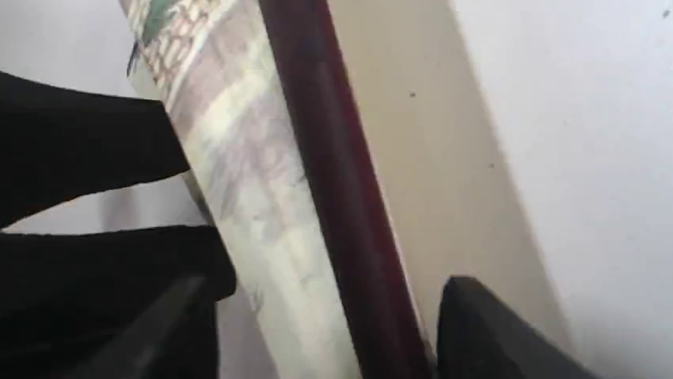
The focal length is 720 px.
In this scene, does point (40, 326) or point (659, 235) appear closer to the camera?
point (659, 235)

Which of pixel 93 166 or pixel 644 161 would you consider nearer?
pixel 644 161

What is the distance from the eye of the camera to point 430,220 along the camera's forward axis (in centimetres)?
15.8

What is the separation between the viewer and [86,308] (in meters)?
0.162

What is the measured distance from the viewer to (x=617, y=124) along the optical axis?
12.6 centimetres

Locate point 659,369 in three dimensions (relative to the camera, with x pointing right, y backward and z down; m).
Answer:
(0.052, -0.119, 0.029)

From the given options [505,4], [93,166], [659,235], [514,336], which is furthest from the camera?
[93,166]

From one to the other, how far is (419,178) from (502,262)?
0.028 metres

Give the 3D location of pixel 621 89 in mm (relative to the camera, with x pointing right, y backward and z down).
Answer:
(49, -126, -17)

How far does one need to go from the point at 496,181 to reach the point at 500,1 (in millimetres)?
37

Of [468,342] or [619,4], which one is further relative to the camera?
[619,4]

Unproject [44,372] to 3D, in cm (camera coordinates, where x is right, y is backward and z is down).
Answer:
(-6.5, -16.3, 4.1)

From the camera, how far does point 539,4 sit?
13.9 cm

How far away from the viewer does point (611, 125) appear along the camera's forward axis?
4.99 inches

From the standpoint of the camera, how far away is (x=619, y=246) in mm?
125

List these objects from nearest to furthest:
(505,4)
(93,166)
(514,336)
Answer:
(514,336) < (505,4) < (93,166)

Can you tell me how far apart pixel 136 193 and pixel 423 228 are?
0.150 meters

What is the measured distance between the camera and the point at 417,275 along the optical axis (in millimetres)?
160

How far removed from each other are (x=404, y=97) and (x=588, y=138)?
1.88 inches

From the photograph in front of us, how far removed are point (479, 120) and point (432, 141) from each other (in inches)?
0.52

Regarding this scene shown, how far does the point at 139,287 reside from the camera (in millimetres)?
166

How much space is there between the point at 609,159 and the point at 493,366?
54 millimetres

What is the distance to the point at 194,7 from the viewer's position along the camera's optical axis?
0.400 feet
